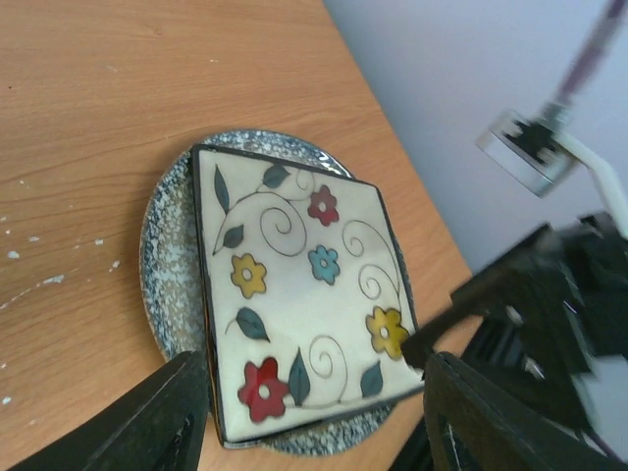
Input: Is the round grey speckled plate @ (169, 250) on the gripper's right or left side? Tell me briefly.
Output: Left.
Input: The round grey speckled plate @ (169, 250): still ahead of the fingertips after they advance 3 in in the direction they face? Write 1 for yes and 0 for no.
Output: 1
Input: How far is it, along the gripper's heading, from the fingertips to the square plate @ (310, 311)? Tell me briefly.
Output: 7.2 in more.
